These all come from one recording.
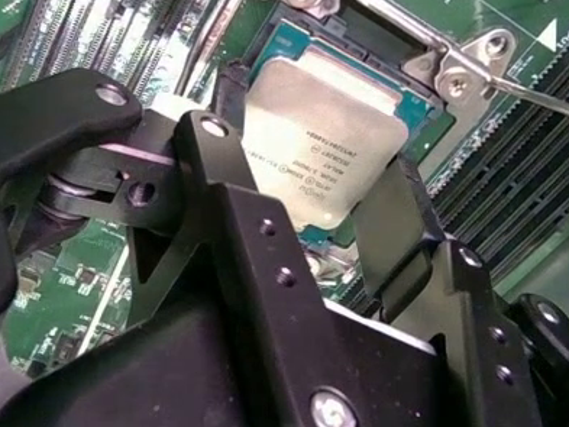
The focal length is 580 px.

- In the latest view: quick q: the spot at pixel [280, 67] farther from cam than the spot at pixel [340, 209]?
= no
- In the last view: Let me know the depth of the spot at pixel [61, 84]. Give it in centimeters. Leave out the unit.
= 9.9
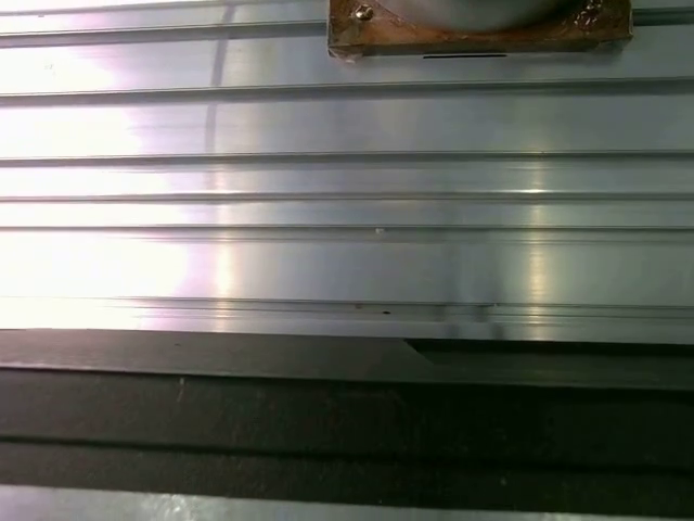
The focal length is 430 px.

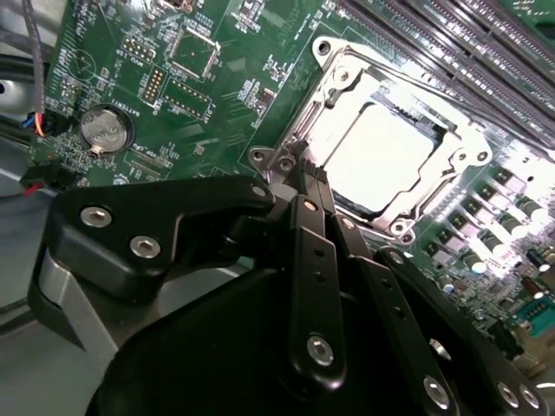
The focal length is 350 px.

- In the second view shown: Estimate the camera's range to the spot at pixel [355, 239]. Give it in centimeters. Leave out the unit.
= 23.1
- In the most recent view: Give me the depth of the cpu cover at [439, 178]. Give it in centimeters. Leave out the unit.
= 16.7
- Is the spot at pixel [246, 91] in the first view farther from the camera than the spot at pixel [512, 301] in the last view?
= no
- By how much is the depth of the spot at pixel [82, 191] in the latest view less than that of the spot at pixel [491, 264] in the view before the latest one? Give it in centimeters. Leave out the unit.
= 14.7
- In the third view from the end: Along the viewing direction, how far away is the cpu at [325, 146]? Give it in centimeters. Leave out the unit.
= 15.2
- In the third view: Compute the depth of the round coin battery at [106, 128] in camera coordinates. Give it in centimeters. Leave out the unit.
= 15.2
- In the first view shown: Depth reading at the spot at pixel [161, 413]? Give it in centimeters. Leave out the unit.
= 6.2
